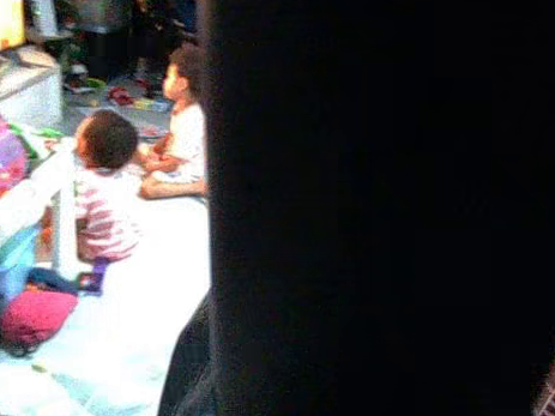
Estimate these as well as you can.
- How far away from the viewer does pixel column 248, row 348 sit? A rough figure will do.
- 7 cm
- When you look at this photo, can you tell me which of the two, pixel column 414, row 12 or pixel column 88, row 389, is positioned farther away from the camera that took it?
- pixel column 88, row 389
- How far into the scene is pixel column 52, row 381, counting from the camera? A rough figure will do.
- 104 cm
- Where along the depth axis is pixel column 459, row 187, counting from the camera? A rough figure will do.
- 6 cm
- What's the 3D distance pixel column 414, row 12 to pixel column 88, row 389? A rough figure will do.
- 115 cm
